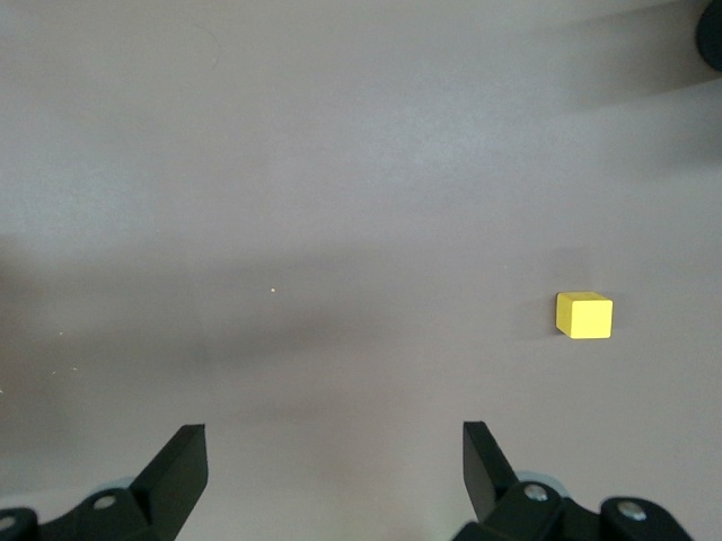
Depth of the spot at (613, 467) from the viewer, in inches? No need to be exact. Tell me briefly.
The distance from the camera to the spot at (613, 467) is 25 in.
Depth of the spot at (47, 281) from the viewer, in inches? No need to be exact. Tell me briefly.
The distance from the camera to the spot at (47, 281) is 24 in.
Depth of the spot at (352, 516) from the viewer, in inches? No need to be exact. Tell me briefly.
The distance from the camera to the spot at (352, 516) is 26 in.
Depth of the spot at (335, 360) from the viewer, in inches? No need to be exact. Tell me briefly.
The distance from the camera to the spot at (335, 360) is 24 in.
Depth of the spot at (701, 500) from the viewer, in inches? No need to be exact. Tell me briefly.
The distance from the camera to the spot at (701, 500) is 25 in.
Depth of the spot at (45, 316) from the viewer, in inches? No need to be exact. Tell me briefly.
The distance from the camera to the spot at (45, 316) is 24 in.
